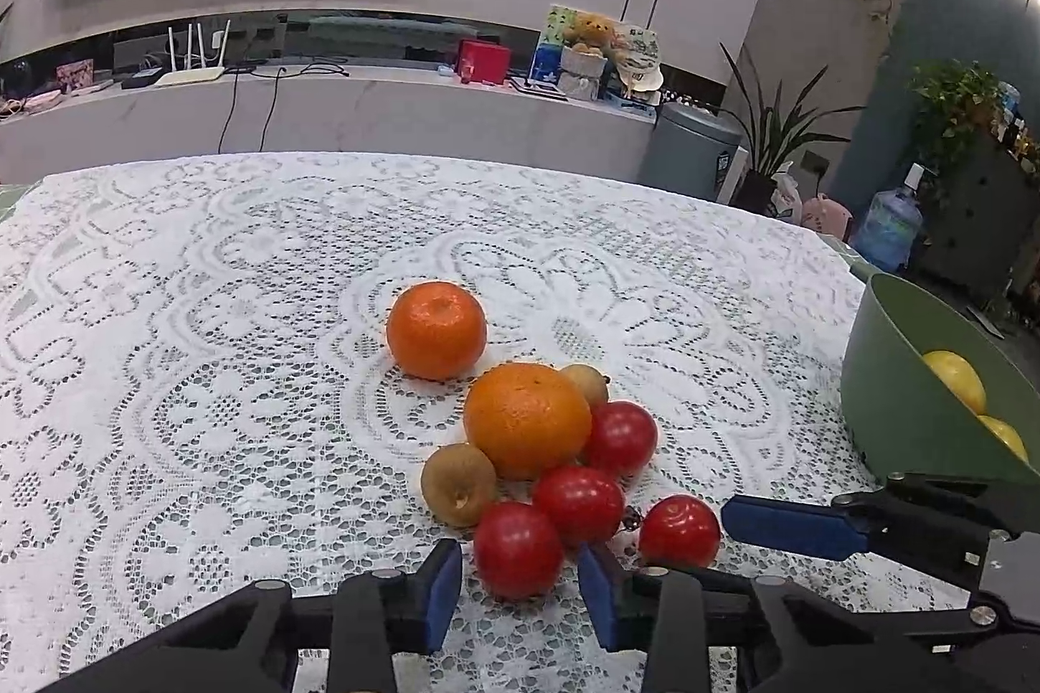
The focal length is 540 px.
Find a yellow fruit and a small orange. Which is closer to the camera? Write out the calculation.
Yellow fruit: at (957, 376), depth ≈ 27.5 cm
Small orange: at (436, 327), depth ≈ 21.7 cm
Comparison: 21.7 < 27.5
Answer: small orange
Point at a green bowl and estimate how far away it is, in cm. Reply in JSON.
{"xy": [906, 421], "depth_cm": 21.8}
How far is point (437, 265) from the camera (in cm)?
31.4
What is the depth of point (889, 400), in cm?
22.6
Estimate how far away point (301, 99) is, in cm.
116.0
